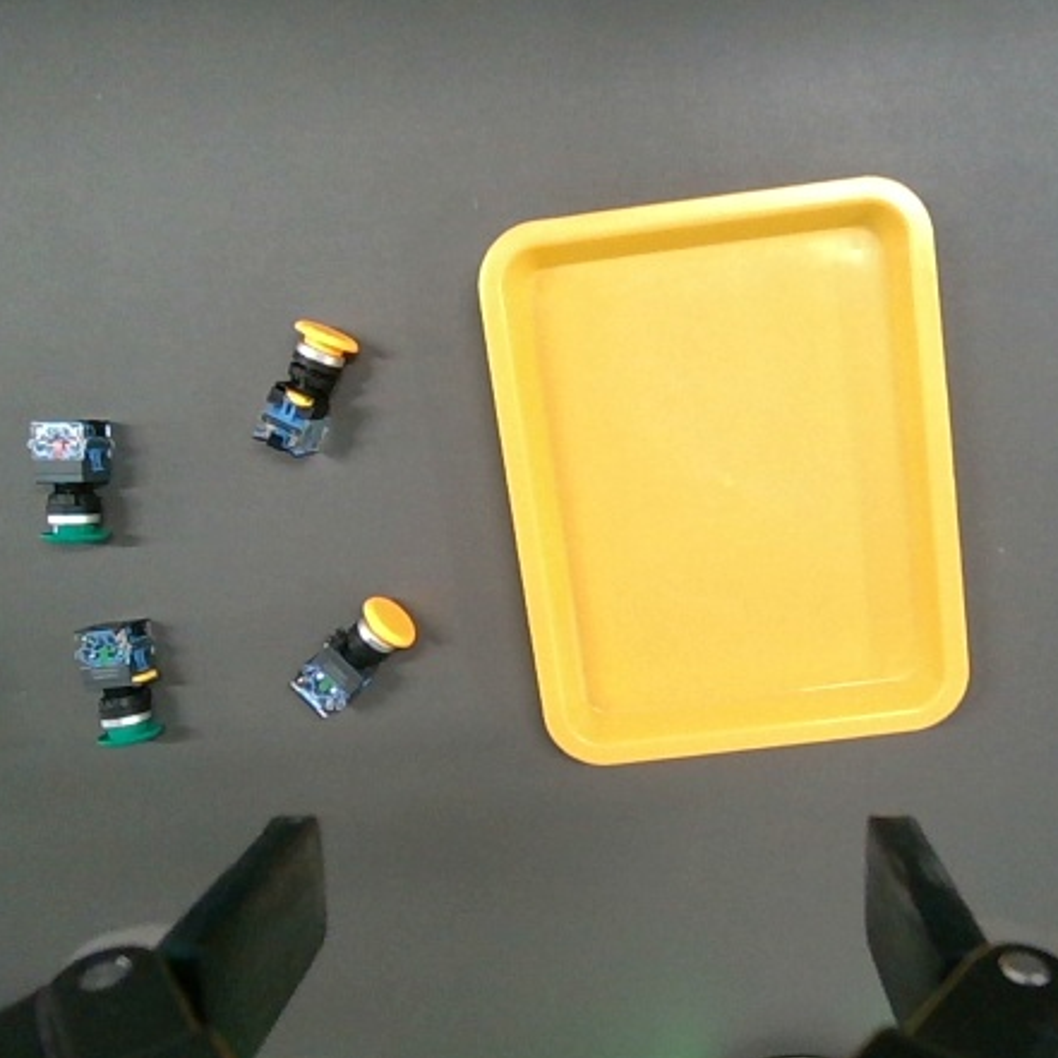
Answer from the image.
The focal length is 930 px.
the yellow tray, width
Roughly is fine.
roughly 26 cm
